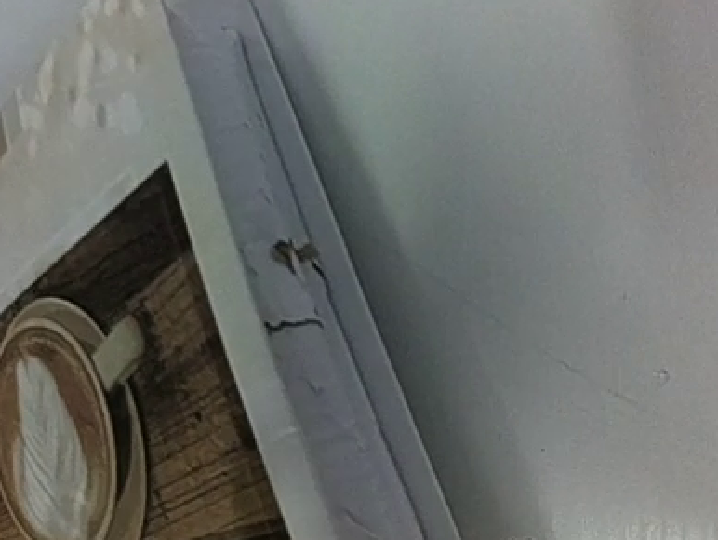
From this vantage point, how far off is the surface at <93, 196>?
(A) 0.087 m
(B) 0.142 m
(C) 0.233 m
Answer:
B
Depth of the surface at <361, 226> from the viewer?
(A) 0.478 m
(B) 0.159 m
(C) 0.275 m
Answer:
B
Taking depth into account, what's the distance between the surface at <644, 300> and the surface at <486, 136>?
(A) 0.026 m
(B) 0.018 m
(C) 0.050 m
(D) 0.036 m
Answer:
C
the depth at the surface at <601, 229>?
(A) 0.013 m
(B) 0.028 m
(C) 0.128 m
(D) 0.060 m
Answer:
C
What distance separates the surface at <605, 291> from the camera?
(A) 0.065 m
(B) 0.128 m
Answer:
B
Distance from the surface at <601, 229> to the surface at <605, 291>?
Answer:
0.013 m
